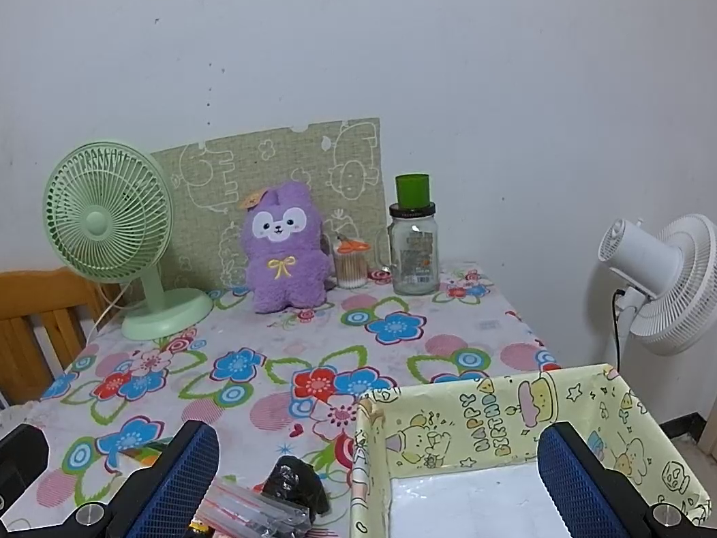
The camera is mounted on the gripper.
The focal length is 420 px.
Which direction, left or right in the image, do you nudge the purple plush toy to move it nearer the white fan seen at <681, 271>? Right
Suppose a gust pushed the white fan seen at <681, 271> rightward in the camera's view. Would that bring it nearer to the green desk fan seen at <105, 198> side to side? No
